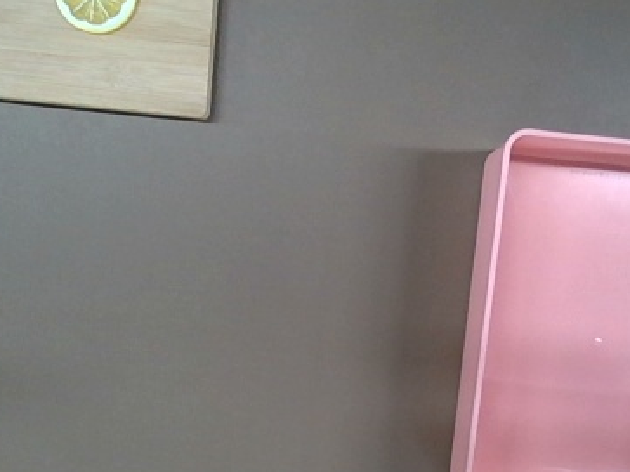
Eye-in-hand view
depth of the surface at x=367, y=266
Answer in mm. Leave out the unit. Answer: 550
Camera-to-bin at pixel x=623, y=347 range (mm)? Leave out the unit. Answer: 546
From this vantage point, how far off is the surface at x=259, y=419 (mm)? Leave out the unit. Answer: 564
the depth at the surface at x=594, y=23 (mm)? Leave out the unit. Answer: 528
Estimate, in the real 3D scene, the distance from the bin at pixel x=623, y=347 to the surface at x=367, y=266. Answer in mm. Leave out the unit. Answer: 230
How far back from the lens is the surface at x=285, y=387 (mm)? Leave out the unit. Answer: 561
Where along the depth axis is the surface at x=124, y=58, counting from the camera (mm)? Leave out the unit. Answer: 530
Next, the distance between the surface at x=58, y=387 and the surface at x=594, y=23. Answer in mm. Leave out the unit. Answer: 526
